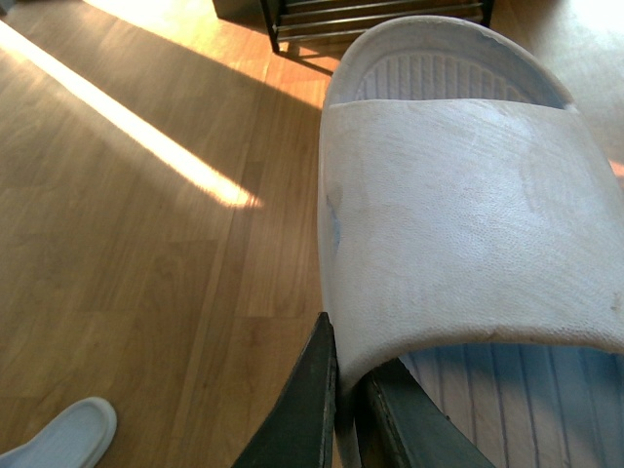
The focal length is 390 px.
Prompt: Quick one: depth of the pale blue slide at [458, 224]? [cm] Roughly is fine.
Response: 8 centimeters

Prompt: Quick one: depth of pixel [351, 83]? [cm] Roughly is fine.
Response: 13 centimeters

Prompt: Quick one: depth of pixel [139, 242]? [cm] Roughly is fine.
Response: 67 centimeters

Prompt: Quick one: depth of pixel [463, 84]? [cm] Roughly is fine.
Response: 14 centimeters

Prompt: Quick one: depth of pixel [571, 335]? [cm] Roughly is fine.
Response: 7 centimeters

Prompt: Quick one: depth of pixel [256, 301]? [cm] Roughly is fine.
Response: 58 centimeters

